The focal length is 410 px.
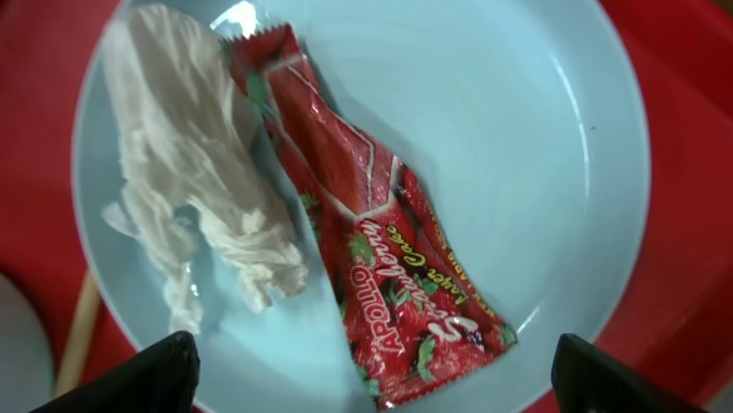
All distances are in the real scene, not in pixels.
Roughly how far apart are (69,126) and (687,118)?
8.84 inches

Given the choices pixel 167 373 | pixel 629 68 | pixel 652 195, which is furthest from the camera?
pixel 652 195

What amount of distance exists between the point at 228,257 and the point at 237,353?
1.64 inches

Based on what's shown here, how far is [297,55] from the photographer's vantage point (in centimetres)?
13.7

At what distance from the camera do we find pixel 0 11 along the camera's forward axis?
0.154m

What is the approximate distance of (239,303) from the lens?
0.506 feet

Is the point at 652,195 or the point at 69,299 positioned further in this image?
the point at 69,299

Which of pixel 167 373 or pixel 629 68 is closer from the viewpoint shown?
pixel 167 373

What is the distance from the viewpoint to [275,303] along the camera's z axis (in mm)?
152

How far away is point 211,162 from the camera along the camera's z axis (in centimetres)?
12.1

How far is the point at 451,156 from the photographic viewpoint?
141 mm

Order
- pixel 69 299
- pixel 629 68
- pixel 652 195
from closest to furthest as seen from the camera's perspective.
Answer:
1. pixel 629 68
2. pixel 652 195
3. pixel 69 299

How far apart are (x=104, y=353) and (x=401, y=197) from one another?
13.7 cm

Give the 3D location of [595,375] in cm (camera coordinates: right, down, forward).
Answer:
(4.4, 3.2, 7.6)

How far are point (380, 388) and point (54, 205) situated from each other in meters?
0.144

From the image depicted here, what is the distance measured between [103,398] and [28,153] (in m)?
0.141

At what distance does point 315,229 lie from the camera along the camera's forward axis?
138mm

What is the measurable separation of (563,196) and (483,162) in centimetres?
2.8

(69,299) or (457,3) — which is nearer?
(457,3)

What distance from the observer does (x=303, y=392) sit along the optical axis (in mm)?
153

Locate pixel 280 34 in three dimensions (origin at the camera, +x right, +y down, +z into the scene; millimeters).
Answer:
(-29, -57, 136)

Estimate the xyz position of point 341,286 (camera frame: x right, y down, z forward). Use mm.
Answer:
(-9, 28, 144)

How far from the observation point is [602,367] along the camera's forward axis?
2.94 inches
